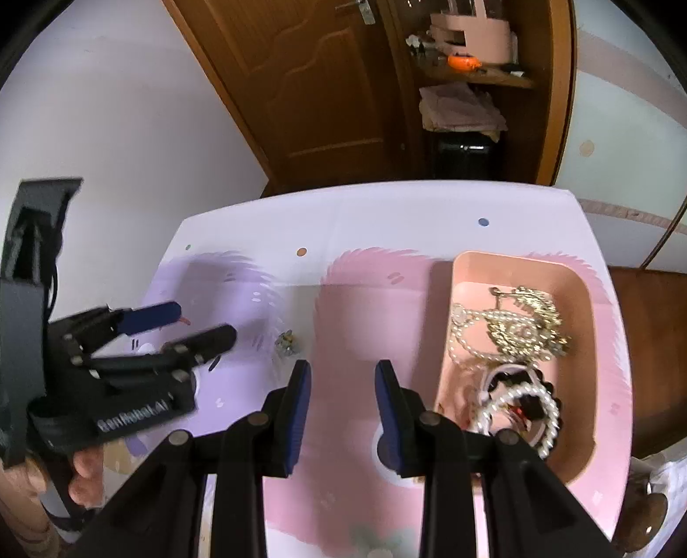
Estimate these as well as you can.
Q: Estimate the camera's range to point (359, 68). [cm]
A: 90.7cm
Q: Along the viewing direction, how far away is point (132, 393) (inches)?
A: 3.0in
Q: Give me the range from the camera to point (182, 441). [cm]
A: 6.0cm
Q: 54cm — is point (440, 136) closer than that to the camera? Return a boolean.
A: false
